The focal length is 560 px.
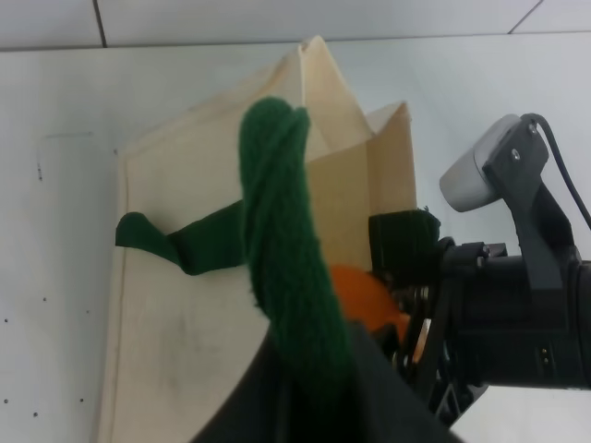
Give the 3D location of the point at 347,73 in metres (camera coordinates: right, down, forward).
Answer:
(0.052, -0.142, 0.552)

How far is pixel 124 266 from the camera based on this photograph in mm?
488

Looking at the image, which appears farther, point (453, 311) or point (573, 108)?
point (573, 108)

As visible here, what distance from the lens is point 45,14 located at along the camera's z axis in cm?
47.5

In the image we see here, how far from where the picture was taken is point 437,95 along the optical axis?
561 millimetres

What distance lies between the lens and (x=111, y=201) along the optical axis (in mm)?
495

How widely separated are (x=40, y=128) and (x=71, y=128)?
0.026 m

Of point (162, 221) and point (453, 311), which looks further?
point (162, 221)

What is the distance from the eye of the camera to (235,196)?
1.617ft

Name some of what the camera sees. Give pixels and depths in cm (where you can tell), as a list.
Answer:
- bag (186,323): 48.1 cm
- orange (359,294)
- strap (281,258)

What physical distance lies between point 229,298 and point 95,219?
13.5cm

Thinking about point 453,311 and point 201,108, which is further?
point 201,108

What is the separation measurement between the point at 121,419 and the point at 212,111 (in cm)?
27.4

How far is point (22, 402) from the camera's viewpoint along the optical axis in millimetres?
451

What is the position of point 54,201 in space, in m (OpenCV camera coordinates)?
(-0.208, -0.014, 0.488)

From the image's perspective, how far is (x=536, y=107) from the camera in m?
0.574

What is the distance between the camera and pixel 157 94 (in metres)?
0.522

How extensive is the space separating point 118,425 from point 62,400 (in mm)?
49
